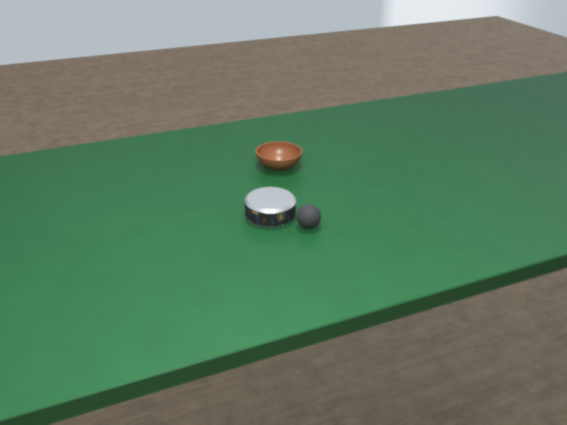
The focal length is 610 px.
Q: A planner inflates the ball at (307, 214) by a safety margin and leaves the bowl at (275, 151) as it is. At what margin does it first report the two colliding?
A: About 16.5 centimetres.
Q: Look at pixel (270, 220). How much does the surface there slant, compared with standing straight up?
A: About 0°.
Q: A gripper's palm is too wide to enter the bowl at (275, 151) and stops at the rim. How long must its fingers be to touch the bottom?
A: About 3.2 centimetres.
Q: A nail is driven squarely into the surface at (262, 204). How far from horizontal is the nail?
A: About 89°.
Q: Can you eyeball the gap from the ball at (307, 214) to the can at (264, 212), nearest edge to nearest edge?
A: About 0.9 centimetres.
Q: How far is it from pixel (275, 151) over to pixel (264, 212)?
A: About 26.7 centimetres.
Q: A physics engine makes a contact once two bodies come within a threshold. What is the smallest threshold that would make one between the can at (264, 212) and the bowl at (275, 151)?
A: About 10.3 centimetres.
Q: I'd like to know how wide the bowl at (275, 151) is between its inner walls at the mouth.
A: About 8.4 centimetres.
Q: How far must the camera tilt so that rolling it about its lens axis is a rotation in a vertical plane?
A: About 30°.
